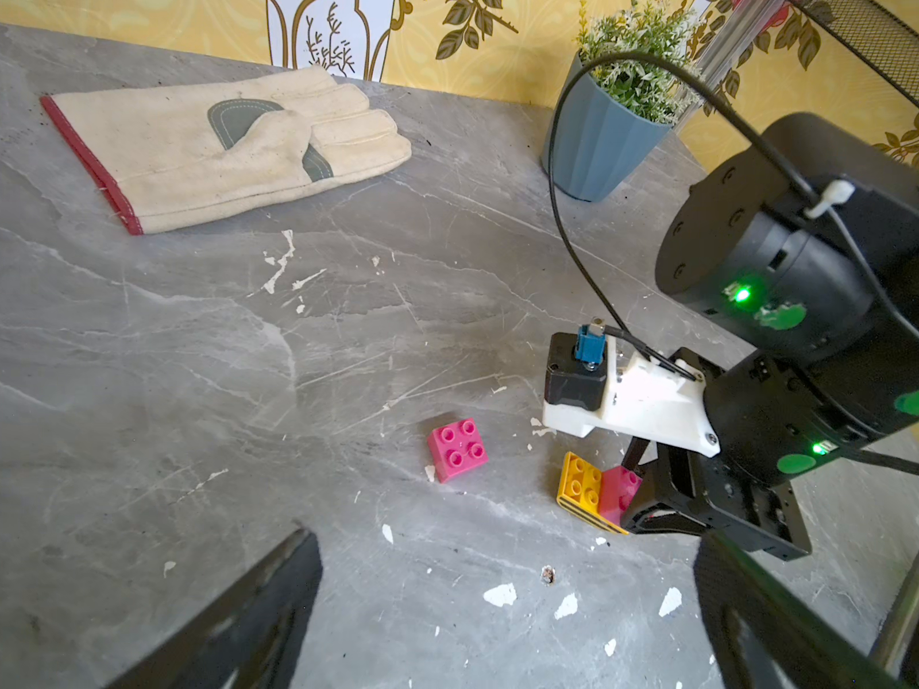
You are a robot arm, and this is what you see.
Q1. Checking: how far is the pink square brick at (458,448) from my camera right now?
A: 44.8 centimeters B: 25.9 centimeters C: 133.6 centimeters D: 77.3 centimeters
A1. B: 25.9 centimeters

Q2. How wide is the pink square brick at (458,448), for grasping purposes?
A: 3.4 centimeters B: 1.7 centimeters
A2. A: 3.4 centimeters

